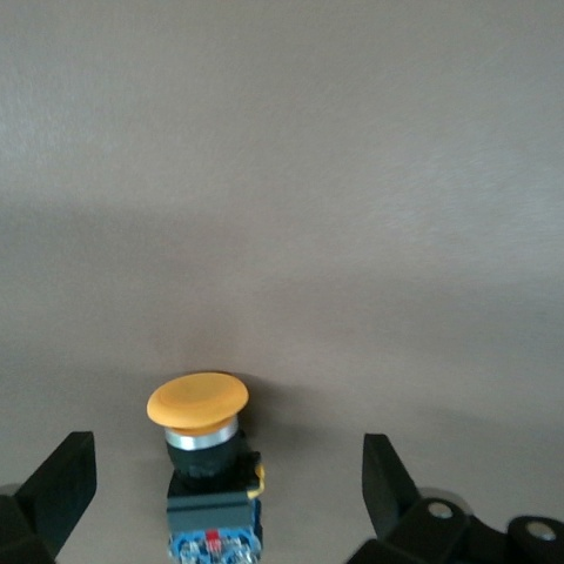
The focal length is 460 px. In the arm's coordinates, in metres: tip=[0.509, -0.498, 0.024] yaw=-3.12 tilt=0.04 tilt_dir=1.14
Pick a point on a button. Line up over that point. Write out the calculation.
Button: at (206, 471)
Where the gripper would land: (229, 452)
Gap right in the image ≈ -0.009 m
Gap up in the image ≈ -0.007 m
Image right, in the arm's axes = (cos(yaw), sin(yaw)) = (cos(-3.12), sin(-3.12)) = (-1.000, -0.022)
Image up, in the arm's axes = (-sin(yaw), cos(yaw)) = (0.022, -1.000)
Move = gap right · image right + gap up · image up = -0.009 · (-1.000, -0.022) + (-0.007) · (0.022, -1.000) = (0.009, 0.007) m
Goal = tip + move = (0.509, -0.498) + (0.009, 0.007) = (0.518, -0.491) m
Distance to move = √(0.009² + 0.007²) = 0.011 m
Lined up before moving (within 0.02 m)? 0.011 < 0.02, so yes
